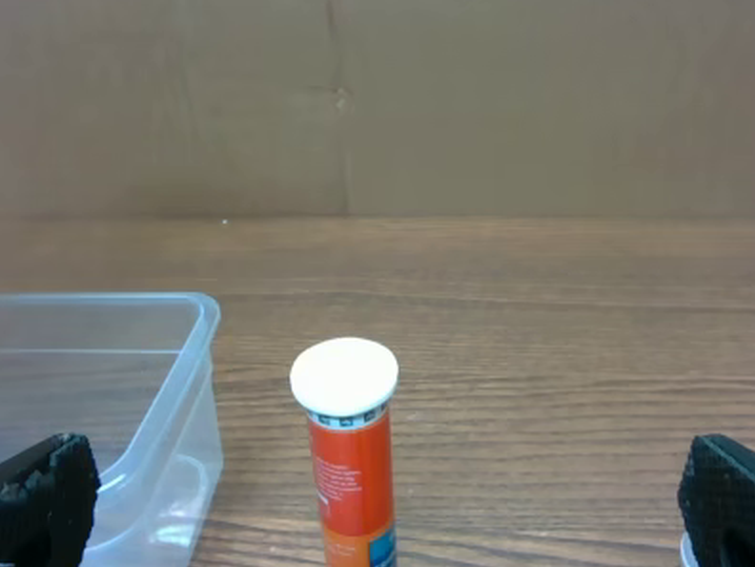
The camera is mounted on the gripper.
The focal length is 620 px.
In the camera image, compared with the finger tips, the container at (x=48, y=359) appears higher.
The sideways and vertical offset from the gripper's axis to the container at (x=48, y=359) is 18 cm left and 13 cm down.
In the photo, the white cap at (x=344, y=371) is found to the left of the gripper.
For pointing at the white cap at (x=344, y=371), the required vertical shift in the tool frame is down.
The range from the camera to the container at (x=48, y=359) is 34 cm.
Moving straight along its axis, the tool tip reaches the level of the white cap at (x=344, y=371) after 9 cm.
